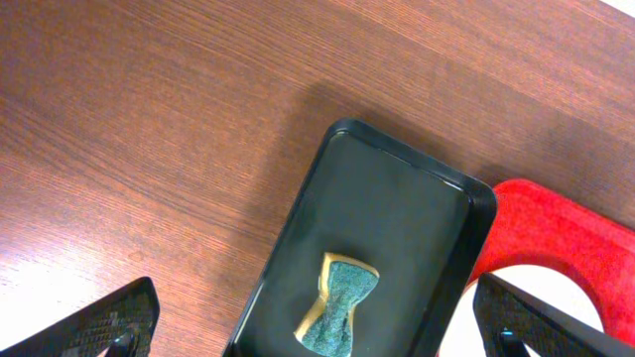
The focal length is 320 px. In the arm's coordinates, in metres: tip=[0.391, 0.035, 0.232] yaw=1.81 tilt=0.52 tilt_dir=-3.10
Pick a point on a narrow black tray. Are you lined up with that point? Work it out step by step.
Narrow black tray: at (397, 198)
Where the gripper would land: (291, 224)
Offset right in the image ≈ 0.112 m
Offset up in the image ≈ 0.026 m
Image right, in the arm's axes = (cos(yaw), sin(yaw)) = (cos(1.81), sin(1.81)) = (-0.237, 0.972)
Image up, in the arm's axes = (-sin(yaw), cos(yaw)) = (-0.972, -0.237)
Move = offset right · image right + offset up · image up = 0.112 · (-0.237, 0.972) + 0.026 · (-0.972, -0.237) = (-0.052, 0.103) m
New position = tip + move = (0.391, 0.035) + (-0.052, 0.103) = (0.339, 0.138) m
Length of the move = √((-0.052)² + 0.103²) = 0.115 m
Lined up (within 0.02 m)? 0.115 ≥ 0.02, so no
